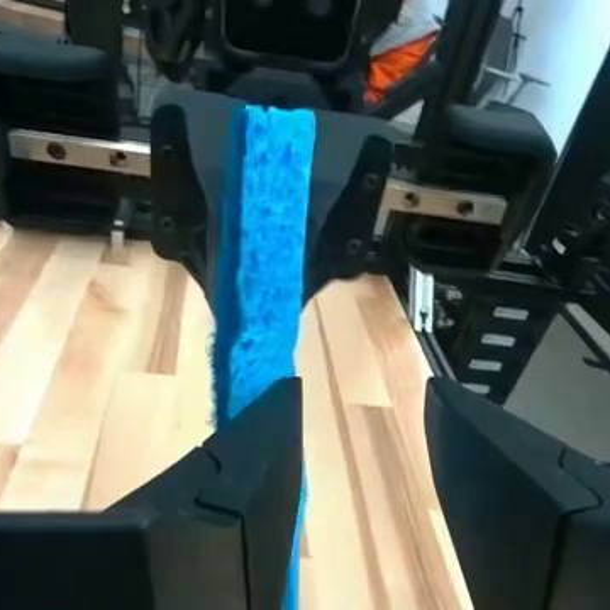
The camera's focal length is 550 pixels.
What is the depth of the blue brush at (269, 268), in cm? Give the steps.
True span ≈ 1.7 cm
Endpoints: (217, 265), (301, 271)
Apparent span = √((301 - 217)² + (271 - 265)²) = 84 px
Depth = focal length · true span / apparent span = 550 · 1.7 / 84 = 11.1 cm
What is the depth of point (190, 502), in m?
0.06
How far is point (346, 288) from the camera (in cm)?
60.7
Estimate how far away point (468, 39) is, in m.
0.52
